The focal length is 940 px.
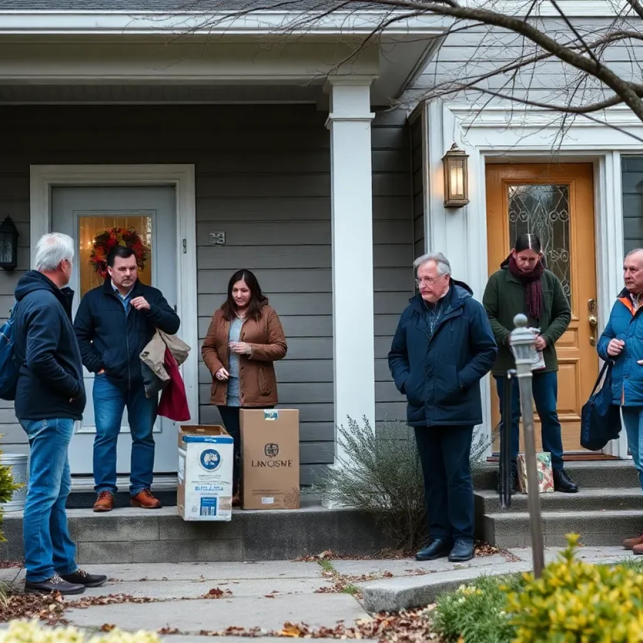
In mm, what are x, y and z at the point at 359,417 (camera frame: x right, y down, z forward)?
(252, 634, 6203)

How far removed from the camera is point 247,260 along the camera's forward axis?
290 inches

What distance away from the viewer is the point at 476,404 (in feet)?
17.7

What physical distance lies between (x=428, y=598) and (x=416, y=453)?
1.70 meters

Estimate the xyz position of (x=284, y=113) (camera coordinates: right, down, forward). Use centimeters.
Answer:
(-29, -164, 741)

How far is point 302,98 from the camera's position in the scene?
734 centimetres

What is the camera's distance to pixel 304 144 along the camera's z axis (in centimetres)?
743

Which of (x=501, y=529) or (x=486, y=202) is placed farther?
(x=486, y=202)

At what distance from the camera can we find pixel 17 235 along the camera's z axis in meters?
7.20

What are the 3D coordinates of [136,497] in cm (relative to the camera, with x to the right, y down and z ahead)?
(-122, 117, 620)

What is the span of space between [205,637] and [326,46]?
4.02m

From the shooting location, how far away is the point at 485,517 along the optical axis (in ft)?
19.0

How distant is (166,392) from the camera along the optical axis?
6406mm

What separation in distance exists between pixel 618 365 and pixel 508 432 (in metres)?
0.96

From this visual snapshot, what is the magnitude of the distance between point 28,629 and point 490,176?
544cm

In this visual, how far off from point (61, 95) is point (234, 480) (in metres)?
3.23

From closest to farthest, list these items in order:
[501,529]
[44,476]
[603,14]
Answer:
[44,476], [501,529], [603,14]

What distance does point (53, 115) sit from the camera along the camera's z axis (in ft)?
23.9

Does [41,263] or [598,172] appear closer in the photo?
[41,263]

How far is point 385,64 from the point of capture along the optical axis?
21.6 ft

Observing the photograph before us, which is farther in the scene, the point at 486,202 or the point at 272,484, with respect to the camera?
the point at 486,202

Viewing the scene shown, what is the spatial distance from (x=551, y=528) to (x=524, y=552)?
0.35m

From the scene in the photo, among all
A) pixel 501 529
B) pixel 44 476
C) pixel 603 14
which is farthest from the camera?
pixel 603 14
